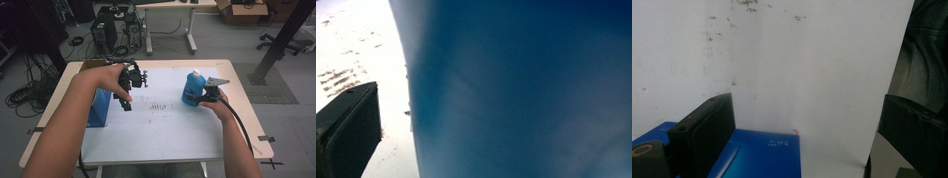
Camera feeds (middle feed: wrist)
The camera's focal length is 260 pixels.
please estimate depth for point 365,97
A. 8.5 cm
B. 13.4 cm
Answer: A
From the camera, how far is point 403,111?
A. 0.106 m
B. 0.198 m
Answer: B
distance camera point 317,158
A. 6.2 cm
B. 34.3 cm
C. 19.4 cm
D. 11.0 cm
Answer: A
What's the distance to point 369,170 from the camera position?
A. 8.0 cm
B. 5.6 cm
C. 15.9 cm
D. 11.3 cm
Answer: C
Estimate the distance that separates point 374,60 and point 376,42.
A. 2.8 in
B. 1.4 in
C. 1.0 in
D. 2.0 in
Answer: B
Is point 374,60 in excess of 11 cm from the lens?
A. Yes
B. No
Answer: A
